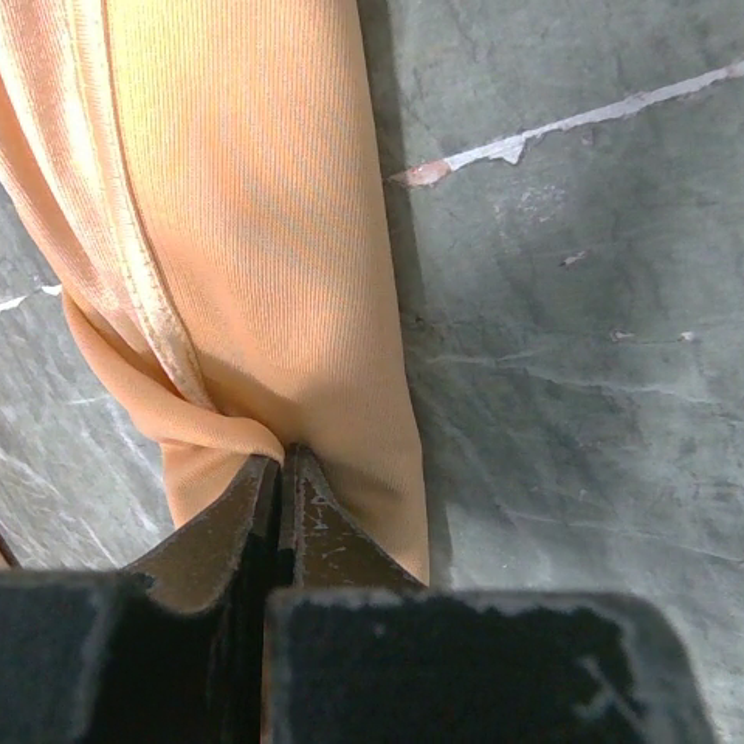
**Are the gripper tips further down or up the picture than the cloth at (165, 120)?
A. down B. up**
A. down

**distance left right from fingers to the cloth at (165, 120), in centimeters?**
1.9 centimeters left

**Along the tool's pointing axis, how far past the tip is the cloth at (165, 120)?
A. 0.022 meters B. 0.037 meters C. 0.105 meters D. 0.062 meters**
A. 0.022 meters

